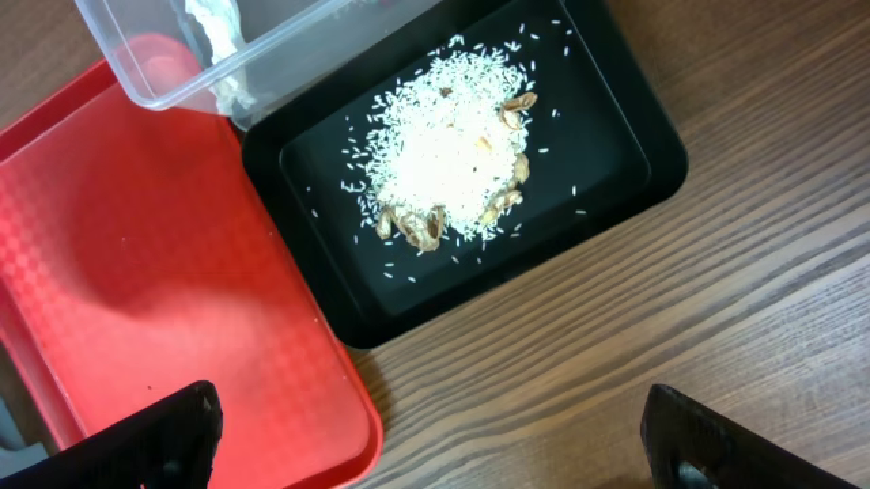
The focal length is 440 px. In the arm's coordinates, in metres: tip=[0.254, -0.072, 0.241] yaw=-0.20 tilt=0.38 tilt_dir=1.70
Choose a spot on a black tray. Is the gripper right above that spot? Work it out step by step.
Black tray: at (612, 140)
Where the gripper would land: (474, 264)
Error right in the picture ≈ 0.100 m
Error up in the picture ≈ 0.093 m
Picture right, in the arm's axes = (cos(yaw), sin(yaw)) = (cos(-0.20), sin(-0.20)) = (0.980, -0.199)
Picture up, in the arm's axes = (-sin(yaw), cos(yaw)) = (0.199, 0.980)
Move = error right × picture right + error up × picture up = 0.100 × (0.980, -0.199) + 0.093 × (0.199, 0.980) = (0.117, 0.071) m
Goal = tip + move = (0.254, -0.072) + (0.117, 0.071) = (0.371, -0.001) m
Length of the move = √(0.117² + 0.071²) = 0.137 m
Lined up (within 0.02 m)? 0.137 ≥ 0.02, so no
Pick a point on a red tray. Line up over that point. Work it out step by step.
Red tray: at (155, 296)
Where the gripper would land: (474, 264)
Error right in the picture ≈ -0.283 m
Error up in the picture ≈ -0.035 m
Picture right, in the arm's axes = (cos(yaw), sin(yaw)) = (cos(-0.20), sin(-0.20)) = (0.980, -0.199)
Picture up, in the arm's axes = (-sin(yaw), cos(yaw)) = (0.199, 0.980)
Move = error right × picture right + error up × picture up = -0.283 × (0.980, -0.199) + (-0.035) × (0.199, 0.980) = (-0.284, 0.022) m
Goal = tip + move = (0.254, -0.072) + (-0.284, 0.022) = (-0.030, -0.050) m
Length of the move = √((-0.284)² + 0.022²) = 0.285 m
Already lined up (within 0.02 m)? 0.285 ≥ 0.02, so no
